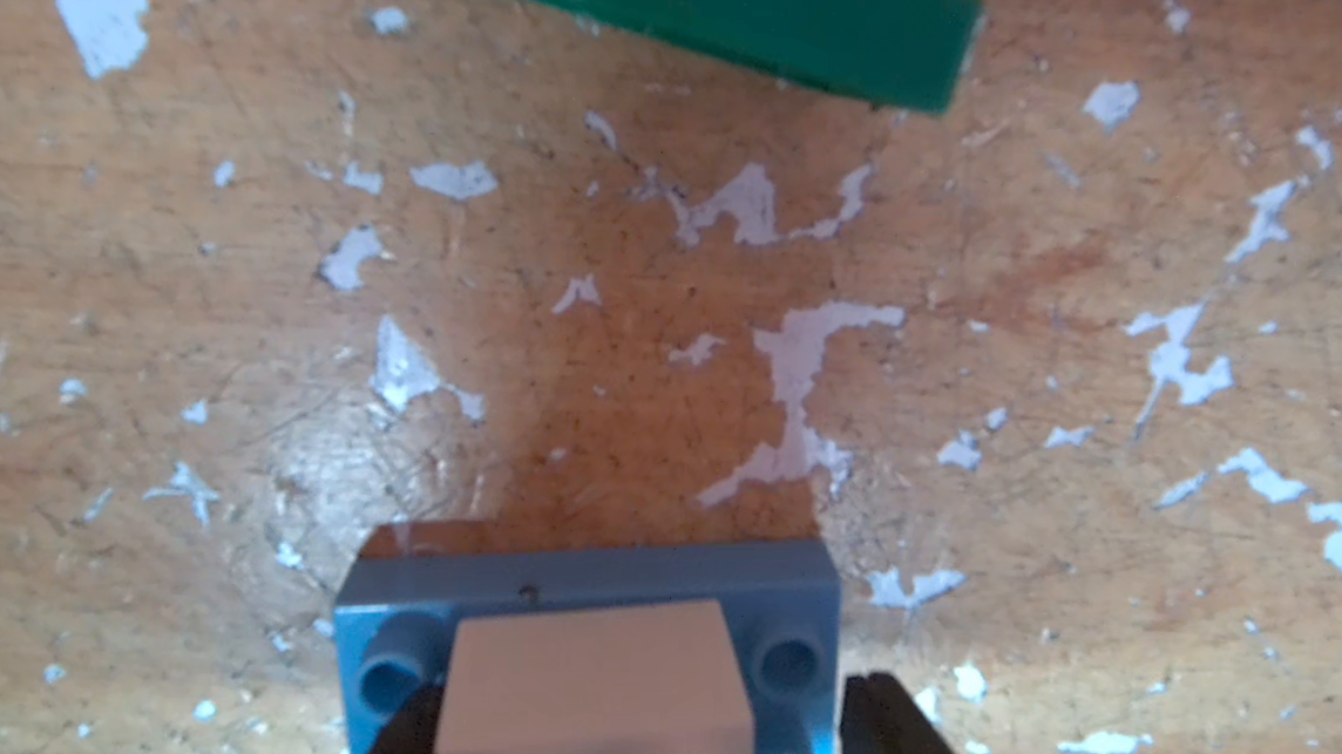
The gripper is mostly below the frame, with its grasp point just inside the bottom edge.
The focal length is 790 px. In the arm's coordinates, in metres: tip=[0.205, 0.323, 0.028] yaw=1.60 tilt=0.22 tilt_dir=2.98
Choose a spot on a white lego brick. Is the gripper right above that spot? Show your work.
White lego brick: pixel (596, 732)
Where the gripper would land: (658, 721)
Offset right in the picture ≈ -0.007 m
Offset up in the picture ≈ 0.013 m
Picture right, in the arm's axes = (cos(yaw), sin(yaw)) = (cos(1.60), sin(1.60)) = (-0.029, 1.000)
Picture up, in the arm's axes = (-sin(yaw), cos(yaw)) = (-1.000, -0.029)
Move = offset right × picture right + offset up × picture up = -0.007 × (-0.029, 1.000) + 0.013 × (-1.000, -0.029) = (-0.013, -0.007) m
New position = tip + move = (0.205, 0.323) + (-0.013, -0.007) = (0.192, 0.316) m
Distance to move = √((-0.013)² + (-0.007)²) = 0.015 m
Lined up (within 0.02 m)? 0.015 < 0.02, so yes
